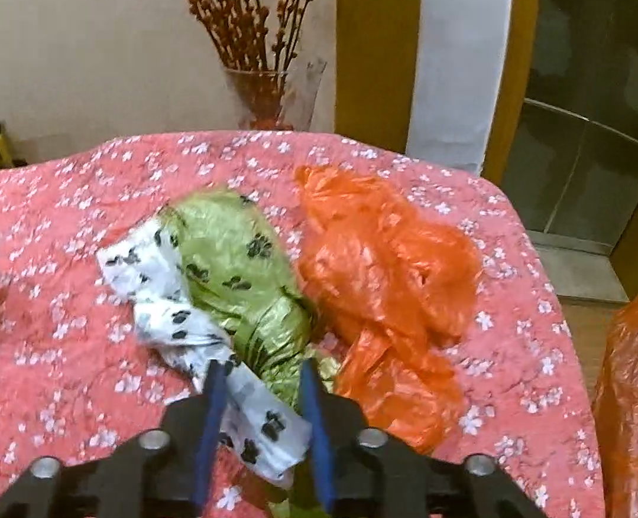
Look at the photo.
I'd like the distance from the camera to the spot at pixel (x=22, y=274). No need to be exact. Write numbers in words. One hundred seventy-nine millimetres.
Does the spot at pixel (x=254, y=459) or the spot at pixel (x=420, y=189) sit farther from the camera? The spot at pixel (x=420, y=189).
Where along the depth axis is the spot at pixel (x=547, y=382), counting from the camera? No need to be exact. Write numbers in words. One hundred forty-eight millimetres.
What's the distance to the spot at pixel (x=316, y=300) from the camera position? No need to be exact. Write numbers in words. One hundred fifty-one millimetres.
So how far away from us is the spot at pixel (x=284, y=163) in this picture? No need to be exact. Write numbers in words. Two hundred fifty-eight millimetres.
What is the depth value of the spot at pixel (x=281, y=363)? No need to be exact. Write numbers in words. One hundred thirty-seven millimetres.
